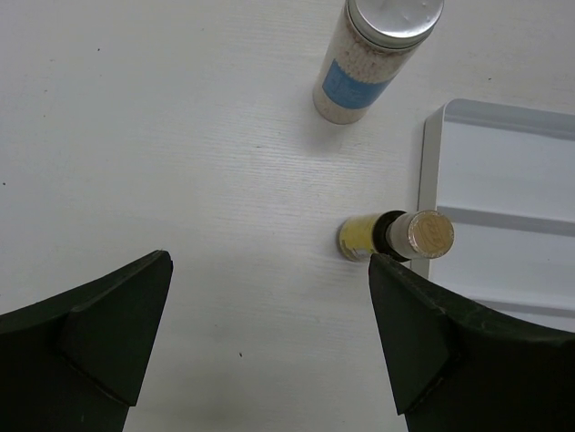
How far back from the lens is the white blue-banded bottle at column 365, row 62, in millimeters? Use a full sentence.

The white blue-banded bottle at column 365, row 62 appears at a camera distance of 245 mm.

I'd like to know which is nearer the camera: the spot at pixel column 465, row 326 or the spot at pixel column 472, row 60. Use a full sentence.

Of the spot at pixel column 465, row 326 and the spot at pixel column 472, row 60, the shallower in depth is the spot at pixel column 465, row 326.

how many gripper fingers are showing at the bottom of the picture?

two fingers

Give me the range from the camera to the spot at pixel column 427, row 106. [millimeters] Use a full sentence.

The spot at pixel column 427, row 106 sits 369 mm from the camera.

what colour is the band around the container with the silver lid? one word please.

blue

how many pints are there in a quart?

two pints

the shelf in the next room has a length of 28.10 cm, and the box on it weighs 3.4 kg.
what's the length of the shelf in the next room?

28.10 cm

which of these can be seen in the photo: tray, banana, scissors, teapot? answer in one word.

tray

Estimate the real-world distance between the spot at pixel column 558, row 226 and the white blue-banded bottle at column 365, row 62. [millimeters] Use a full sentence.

The straight-line distance between the spot at pixel column 558, row 226 and the white blue-banded bottle at column 365, row 62 is 275 mm.

